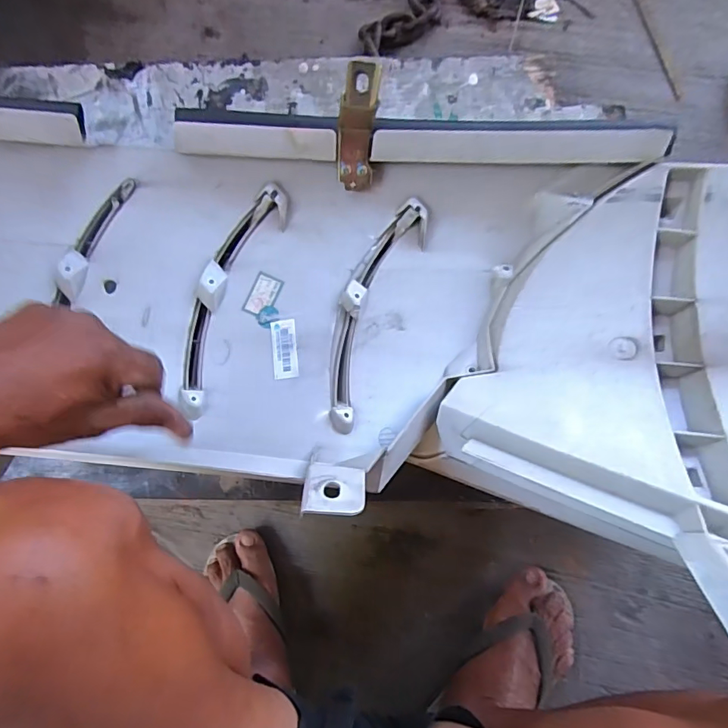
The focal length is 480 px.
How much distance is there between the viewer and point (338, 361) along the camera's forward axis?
0.42 metres

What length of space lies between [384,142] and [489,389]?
219 mm

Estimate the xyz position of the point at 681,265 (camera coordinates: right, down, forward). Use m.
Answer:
(0.267, -0.079, 0.429)

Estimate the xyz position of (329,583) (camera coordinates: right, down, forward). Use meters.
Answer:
(-0.042, 0.264, 0.543)

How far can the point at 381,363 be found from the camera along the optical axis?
42.5 cm

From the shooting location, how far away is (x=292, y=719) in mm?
338

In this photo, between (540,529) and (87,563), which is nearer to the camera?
(87,563)

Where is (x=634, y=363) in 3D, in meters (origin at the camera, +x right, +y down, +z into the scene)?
(0.216, 0.003, 0.397)

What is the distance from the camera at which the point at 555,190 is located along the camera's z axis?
0.43m

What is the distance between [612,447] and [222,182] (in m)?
0.39

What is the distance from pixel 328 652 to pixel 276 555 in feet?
0.41

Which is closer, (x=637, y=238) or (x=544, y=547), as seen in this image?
(x=637, y=238)

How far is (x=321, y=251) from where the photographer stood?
0.44 metres

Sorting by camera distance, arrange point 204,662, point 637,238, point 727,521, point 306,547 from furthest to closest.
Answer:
point 306,547
point 637,238
point 727,521
point 204,662

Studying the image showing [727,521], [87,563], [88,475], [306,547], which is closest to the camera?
[87,563]

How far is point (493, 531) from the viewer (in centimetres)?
54.3

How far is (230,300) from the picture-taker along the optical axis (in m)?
0.43

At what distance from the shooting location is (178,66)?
0.52 m

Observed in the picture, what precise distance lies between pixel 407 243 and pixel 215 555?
40.4cm

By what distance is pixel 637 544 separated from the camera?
1.203 feet

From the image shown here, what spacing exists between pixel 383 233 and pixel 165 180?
0.20m

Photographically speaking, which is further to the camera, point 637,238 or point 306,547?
point 306,547

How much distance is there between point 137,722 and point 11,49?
723 millimetres
